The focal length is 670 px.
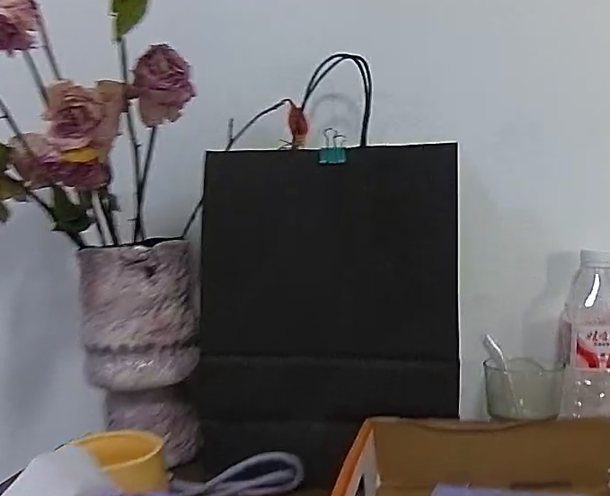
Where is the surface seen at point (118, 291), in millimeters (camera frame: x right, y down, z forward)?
(-192, 40, 672)

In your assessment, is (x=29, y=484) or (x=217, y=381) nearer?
(x=29, y=484)

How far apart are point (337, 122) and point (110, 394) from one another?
38.0 centimetres

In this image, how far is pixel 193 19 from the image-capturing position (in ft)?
2.538

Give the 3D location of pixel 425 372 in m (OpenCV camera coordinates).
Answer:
(0.112, 0.116, 0.615)

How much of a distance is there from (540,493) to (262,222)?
1.197 feet

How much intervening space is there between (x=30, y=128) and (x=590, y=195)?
67.9cm

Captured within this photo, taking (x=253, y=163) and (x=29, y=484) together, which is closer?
(x=29, y=484)

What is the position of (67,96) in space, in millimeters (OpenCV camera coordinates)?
(-216, -141, 573)

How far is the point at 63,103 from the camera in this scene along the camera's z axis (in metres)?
0.572

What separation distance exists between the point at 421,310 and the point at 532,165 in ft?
0.714

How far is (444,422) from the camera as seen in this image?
1.959 ft

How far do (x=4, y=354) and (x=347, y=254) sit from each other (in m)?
0.527

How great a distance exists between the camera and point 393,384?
62.2 cm

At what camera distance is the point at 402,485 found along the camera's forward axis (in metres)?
0.605

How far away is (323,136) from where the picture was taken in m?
0.718

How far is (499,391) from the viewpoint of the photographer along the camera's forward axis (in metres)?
0.664

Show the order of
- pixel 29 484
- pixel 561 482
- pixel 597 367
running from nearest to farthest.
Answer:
1. pixel 29 484
2. pixel 561 482
3. pixel 597 367

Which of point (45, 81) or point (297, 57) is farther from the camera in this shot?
point (45, 81)

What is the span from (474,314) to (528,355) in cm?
7.7

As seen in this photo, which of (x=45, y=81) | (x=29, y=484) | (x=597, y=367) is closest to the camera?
(x=29, y=484)

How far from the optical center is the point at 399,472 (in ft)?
1.987

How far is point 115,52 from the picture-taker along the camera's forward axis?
0.795 metres
